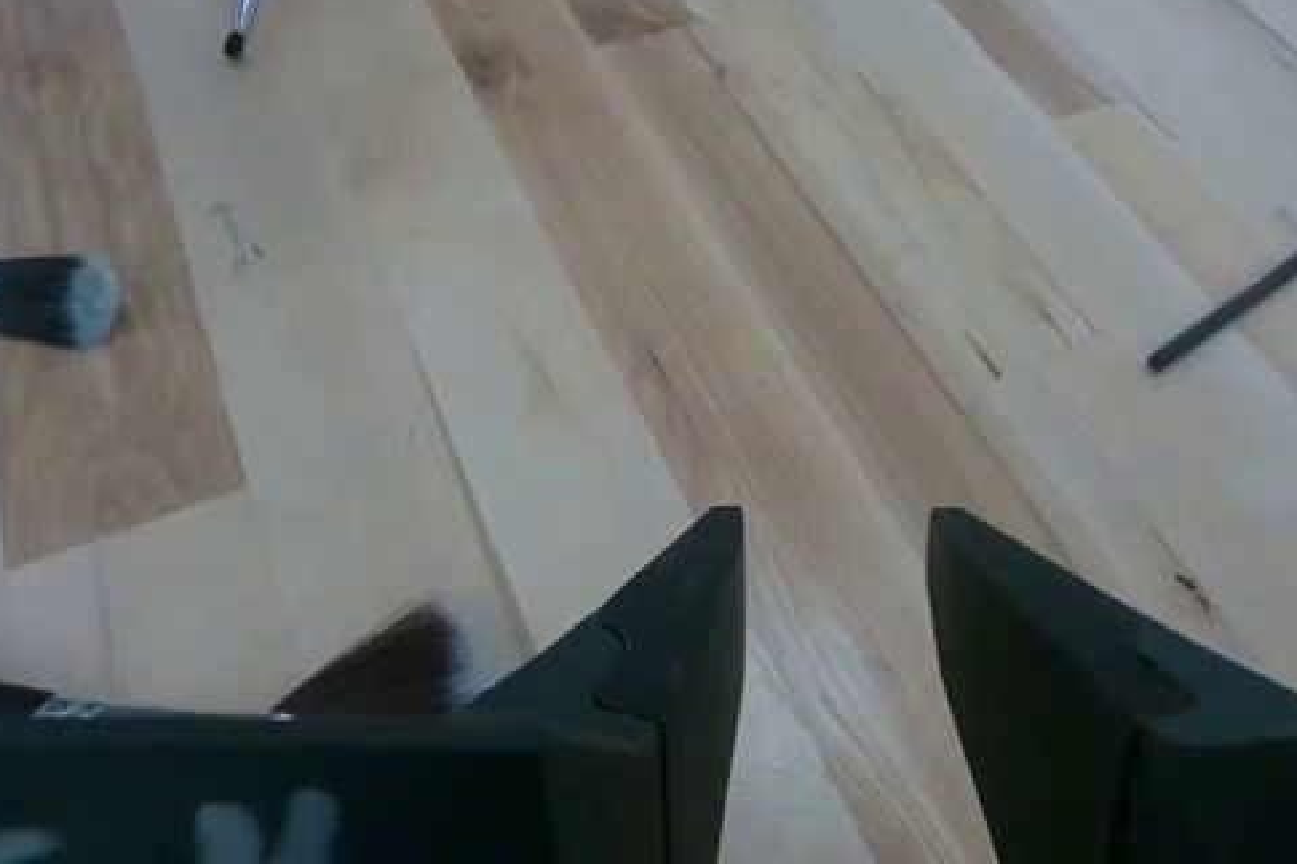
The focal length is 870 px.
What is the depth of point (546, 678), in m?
0.064
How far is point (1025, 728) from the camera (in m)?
0.076
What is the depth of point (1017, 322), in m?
0.247
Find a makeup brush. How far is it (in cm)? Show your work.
Pixel: (41, 300)
Edge pixels: (9, 260), (9, 335)
Size in the image = 335 - 260 = 75 px
Actual size: about 1.7 cm
Depth = focal length * actual size / size in the image = 870 * 1.7 / 75 = 19.7 cm
